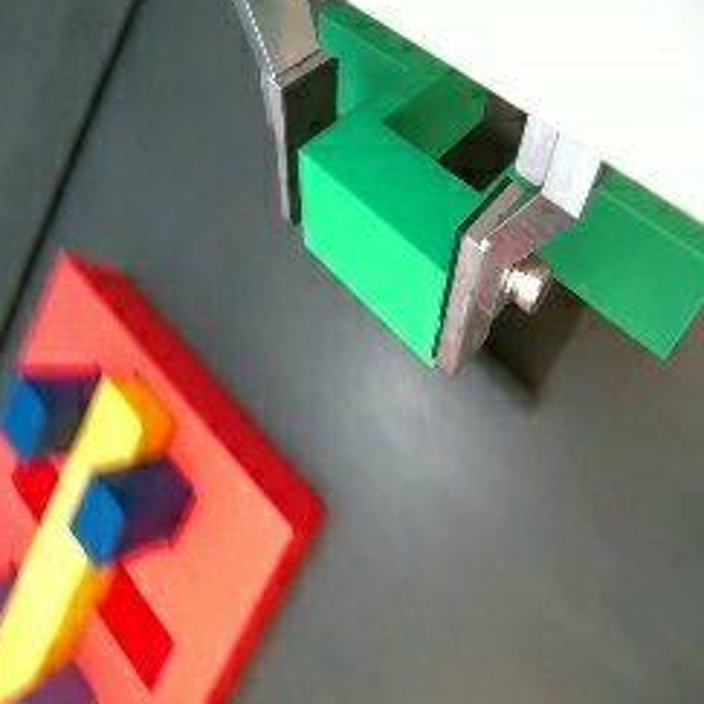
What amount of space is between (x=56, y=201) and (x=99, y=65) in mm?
100

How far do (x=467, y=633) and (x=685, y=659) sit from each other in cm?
11.5

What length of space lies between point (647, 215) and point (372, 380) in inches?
7.42

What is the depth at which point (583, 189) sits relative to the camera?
0.312 feet

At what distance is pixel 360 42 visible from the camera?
195 millimetres

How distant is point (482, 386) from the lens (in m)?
0.284

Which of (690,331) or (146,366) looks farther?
(146,366)

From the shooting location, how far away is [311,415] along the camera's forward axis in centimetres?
32.0

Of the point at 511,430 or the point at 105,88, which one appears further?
the point at 105,88

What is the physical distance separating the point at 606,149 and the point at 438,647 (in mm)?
275

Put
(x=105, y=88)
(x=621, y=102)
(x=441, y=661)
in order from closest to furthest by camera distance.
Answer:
(x=621, y=102)
(x=441, y=661)
(x=105, y=88)

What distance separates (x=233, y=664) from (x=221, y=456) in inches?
4.26

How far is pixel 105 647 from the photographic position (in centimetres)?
30.4

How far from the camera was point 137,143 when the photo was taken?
377mm

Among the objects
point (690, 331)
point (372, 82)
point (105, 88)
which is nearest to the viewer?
point (372, 82)

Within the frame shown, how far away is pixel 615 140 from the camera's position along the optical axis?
2.56 inches

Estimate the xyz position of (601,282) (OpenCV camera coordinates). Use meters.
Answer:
(0.086, -0.018, 0.157)

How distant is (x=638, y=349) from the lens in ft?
0.847

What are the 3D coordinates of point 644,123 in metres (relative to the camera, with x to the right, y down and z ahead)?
(0.040, -0.023, 0.061)

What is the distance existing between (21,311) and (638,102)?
0.494 metres

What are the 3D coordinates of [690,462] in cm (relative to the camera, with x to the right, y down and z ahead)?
(18.6, 4.5, 24.8)

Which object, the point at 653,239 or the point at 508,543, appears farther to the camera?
the point at 508,543

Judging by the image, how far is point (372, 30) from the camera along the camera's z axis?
19.8 cm
